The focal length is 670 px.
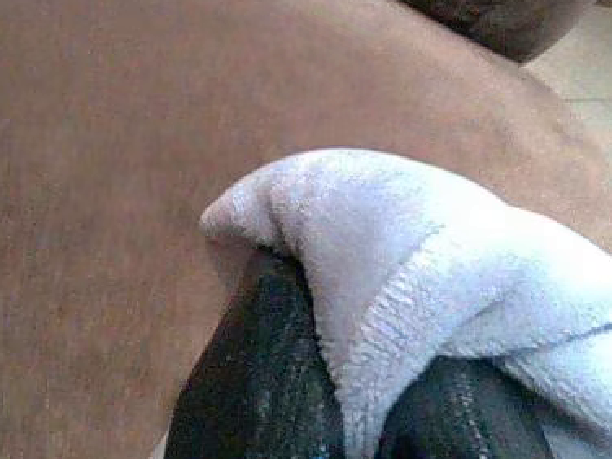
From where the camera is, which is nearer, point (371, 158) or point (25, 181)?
point (371, 158)

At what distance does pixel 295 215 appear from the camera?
0.267ft

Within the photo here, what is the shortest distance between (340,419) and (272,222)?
1.30 inches

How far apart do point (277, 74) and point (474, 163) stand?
9.2cm

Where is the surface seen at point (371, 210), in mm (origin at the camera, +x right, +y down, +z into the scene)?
(7, -2, 72)

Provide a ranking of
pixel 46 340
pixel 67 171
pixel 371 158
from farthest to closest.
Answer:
pixel 67 171 → pixel 46 340 → pixel 371 158

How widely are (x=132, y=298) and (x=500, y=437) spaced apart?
0.400ft

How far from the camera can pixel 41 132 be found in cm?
18.6

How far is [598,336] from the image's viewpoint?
2.81 inches

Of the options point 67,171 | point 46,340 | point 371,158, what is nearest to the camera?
point 371,158

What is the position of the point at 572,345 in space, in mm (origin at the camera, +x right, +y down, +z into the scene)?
(27, 12, 70)

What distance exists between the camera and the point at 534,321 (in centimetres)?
6.9

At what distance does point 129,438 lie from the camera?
152mm

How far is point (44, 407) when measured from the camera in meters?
0.146

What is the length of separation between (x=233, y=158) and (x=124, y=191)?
41mm

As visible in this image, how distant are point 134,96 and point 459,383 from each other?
0.174 meters

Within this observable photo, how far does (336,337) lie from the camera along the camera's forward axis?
65 millimetres

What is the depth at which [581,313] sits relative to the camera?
7.0 centimetres

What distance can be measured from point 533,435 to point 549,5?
478 mm

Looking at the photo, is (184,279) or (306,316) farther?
(184,279)

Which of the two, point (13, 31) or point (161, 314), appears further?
point (13, 31)

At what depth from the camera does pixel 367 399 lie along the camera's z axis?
0.205 feet

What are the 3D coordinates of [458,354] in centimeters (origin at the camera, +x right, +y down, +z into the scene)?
(1.5, 1.2, 6.8)
